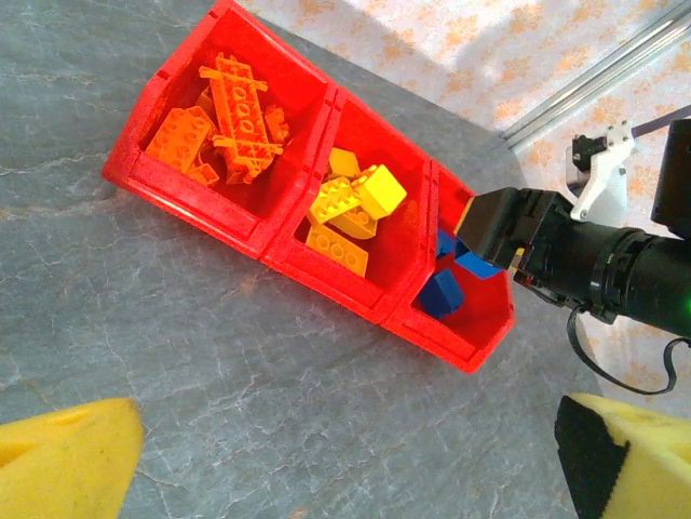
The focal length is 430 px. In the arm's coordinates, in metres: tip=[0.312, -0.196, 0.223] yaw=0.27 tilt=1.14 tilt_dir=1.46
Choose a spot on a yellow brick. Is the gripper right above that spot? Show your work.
Yellow brick: at (325, 240)
Where the gripper would land: (115, 479)
Gap right in the picture ≈ 0.115 m
Gap up in the picture ≈ 0.192 m
Picture right, in the arm's axes = (cos(yaw), sin(yaw)) = (cos(0.27), sin(0.27)) = (0.964, 0.267)
Picture up, in the arm's axes = (-sin(yaw), cos(yaw)) = (-0.267, 0.964)
Move = gap right × picture right + gap up × picture up = 0.115 × (0.964, 0.267) + 0.192 × (-0.267, 0.964) = (0.060, 0.216) m
Target = tip + move = (0.312, -0.196) + (0.060, 0.216) = (0.372, 0.020) m
Distance to move = √(0.060² + 0.216²) = 0.224 m
Lined up (within 0.02 m)? 0.224 ≥ 0.02, so no
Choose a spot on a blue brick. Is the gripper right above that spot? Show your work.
Blue brick: at (443, 297)
Where the gripper would land: (115, 479)
Gap right in the picture ≈ 0.255 m
Gap up in the picture ≈ 0.174 m
Picture right, in the arm's axes = (cos(yaw), sin(yaw)) = (cos(0.27), sin(0.27)) = (0.964, 0.267)
Picture up, in the arm's axes = (-sin(yaw), cos(yaw)) = (-0.267, 0.964)
Move = gap right × picture right + gap up × picture up = 0.255 × (0.964, 0.267) + 0.174 × (-0.267, 0.964) = (0.199, 0.236) m
Target = tip + move = (0.312, -0.196) + (0.199, 0.236) = (0.511, 0.040) m
Distance to move = √(0.199² + 0.236²) = 0.309 m
Lined up (within 0.02 m)? 0.309 ≥ 0.02, so no
